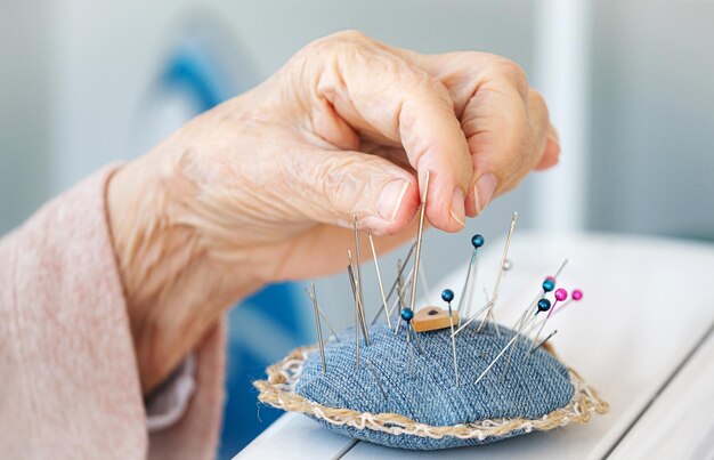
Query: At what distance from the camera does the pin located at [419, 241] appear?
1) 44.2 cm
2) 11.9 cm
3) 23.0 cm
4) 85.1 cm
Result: 1)
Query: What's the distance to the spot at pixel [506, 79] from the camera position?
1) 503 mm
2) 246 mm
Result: 1)
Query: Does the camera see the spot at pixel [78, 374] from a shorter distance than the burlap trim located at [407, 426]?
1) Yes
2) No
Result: 2)
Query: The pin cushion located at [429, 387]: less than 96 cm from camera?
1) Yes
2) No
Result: 1)
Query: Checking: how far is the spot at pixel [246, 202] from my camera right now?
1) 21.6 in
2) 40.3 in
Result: 1)
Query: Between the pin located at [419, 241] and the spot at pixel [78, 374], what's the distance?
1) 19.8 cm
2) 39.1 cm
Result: 1)
